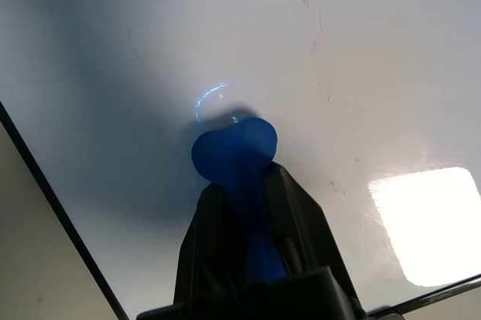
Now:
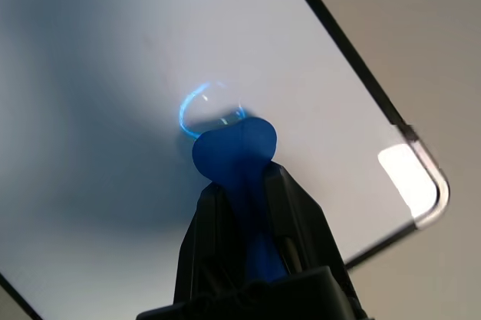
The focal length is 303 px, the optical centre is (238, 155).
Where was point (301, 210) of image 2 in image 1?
on the gripper
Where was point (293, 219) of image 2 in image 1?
on the gripper
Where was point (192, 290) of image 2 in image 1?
on the gripper
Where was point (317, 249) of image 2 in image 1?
on the gripper
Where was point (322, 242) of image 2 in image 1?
on the gripper
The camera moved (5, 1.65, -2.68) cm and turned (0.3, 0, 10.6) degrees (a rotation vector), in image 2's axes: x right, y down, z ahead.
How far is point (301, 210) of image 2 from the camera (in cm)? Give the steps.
In image 1: it moves with the camera, so can't triangulate
Depth ≈ 10.0 cm
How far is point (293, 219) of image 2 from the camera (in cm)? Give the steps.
In image 1: it moves with the camera, so can't triangulate
Depth ≈ 9.4 cm
